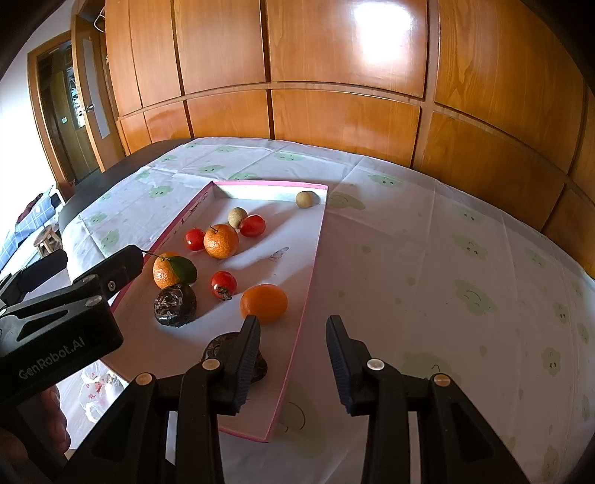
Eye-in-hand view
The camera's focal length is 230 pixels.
Input: Between the pink-rimmed tray @ (309,261) and the printed tablecloth @ (428,261), what's the distance? Roughly is fine.
Output: Around 0.15 metres
Input: what's the real distance the surface at (207,279) to the surface at (353,220)
Roughly is fine.
Output: Around 0.20 metres
Input: Work out how far the printed tablecloth @ (428,261) is from the camera's viewpoint. Roughly is fine.
Output: Around 0.25 metres
Input: Work out how far the pink-rimmed tray @ (309,261) is from the camera's viewpoint. Roughly is fine.
Output: Around 0.25 metres
Input: Determine whether the surface at (243,188) or the smooth orange @ (264,302) is closer to the camera.
Output: The smooth orange @ (264,302)
Input: What's the z-distance of the surface at (438,347) from the camera? Roughly is fine.
Output: Around 0.17 metres
Input: I'd like to know which is nearer the camera: the surface at (350,370) or the surface at (353,220).
Output: The surface at (350,370)
